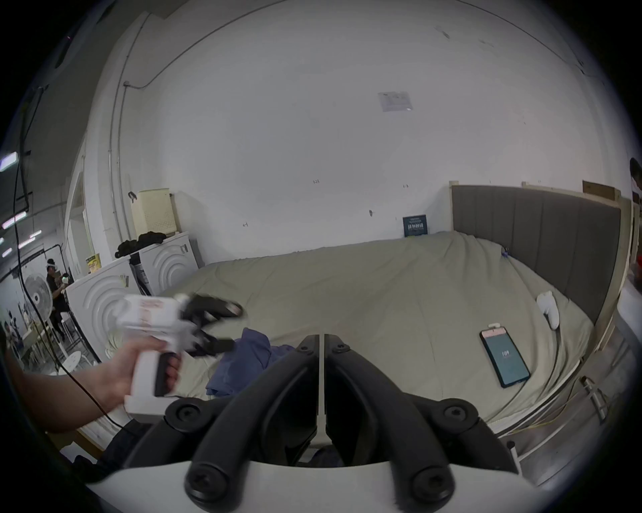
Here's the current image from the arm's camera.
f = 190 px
Question: Along the optical axis, what's the offset from the spot at pixel (381, 368) to the spot at pixel (258, 266)?
Answer: Approx. 82.7 centimetres

Question: Depth reading at the spot at pixel (222, 189)?
Answer: Approx. 140.3 centimetres

Question: I want to know how far the spot at pixel (380, 273) is from the camera.
Answer: Approx. 74.1 centimetres

Question: In this picture, how far from the camera is the spot at pixel (244, 245)?
Answer: Approx. 153.2 centimetres

Question: distance camera the spot at pixel (314, 228)
Answer: Approx. 138.0 centimetres

Question: In the actual world, the spot at pixel (314, 228) is how far from the spot at pixel (380, 273)?
Answer: Approx. 75.3 centimetres

Question: Give me the depth of the spot at pixel (389, 152).
Answer: Approx. 111.5 centimetres

